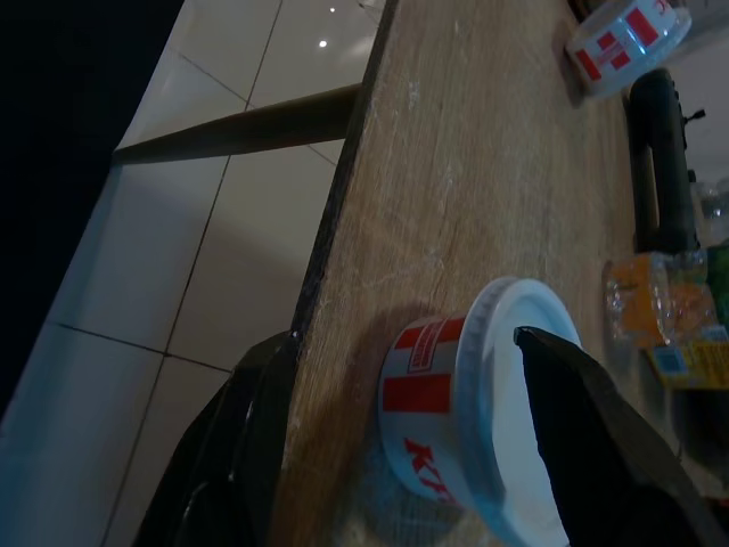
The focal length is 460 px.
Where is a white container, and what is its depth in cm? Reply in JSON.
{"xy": [457, 427], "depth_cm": 10.7}
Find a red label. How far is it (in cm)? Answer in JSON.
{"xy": [424, 466], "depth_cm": 11.9}
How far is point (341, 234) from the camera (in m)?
0.130
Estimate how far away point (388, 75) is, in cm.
15.9
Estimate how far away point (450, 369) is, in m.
0.114
